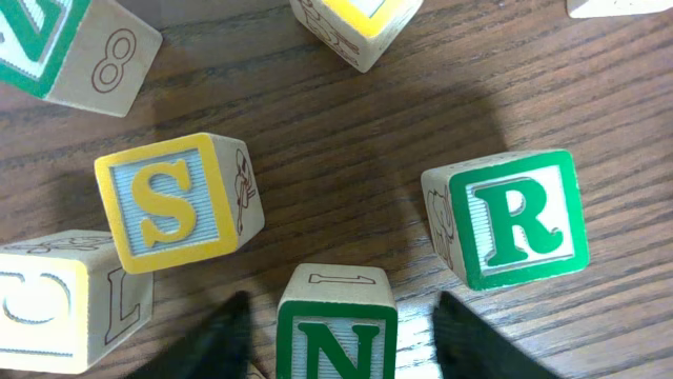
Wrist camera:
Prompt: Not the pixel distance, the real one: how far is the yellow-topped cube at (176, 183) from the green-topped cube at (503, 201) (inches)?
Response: 3.0 in

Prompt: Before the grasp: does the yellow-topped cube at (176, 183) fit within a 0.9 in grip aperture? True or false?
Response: false

